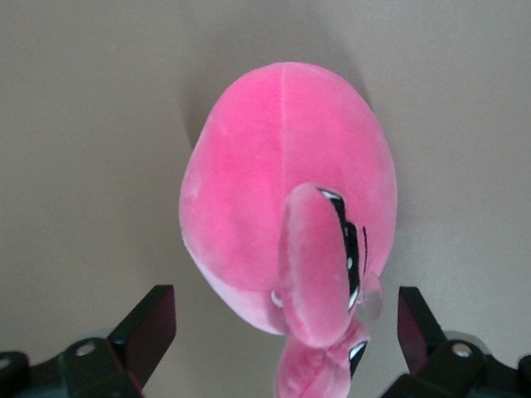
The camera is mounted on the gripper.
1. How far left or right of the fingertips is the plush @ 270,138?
left 11 millimeters
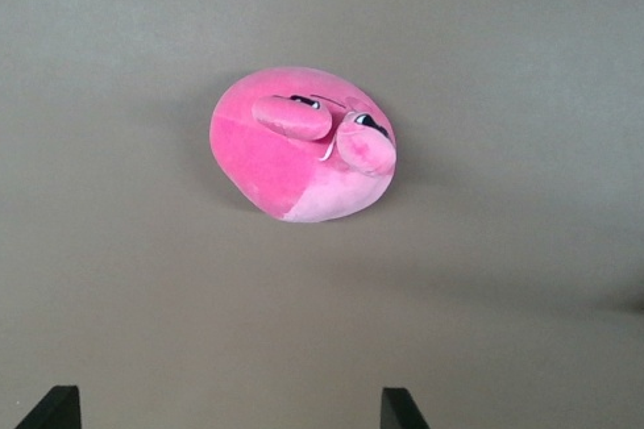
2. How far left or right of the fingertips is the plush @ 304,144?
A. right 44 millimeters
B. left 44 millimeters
A
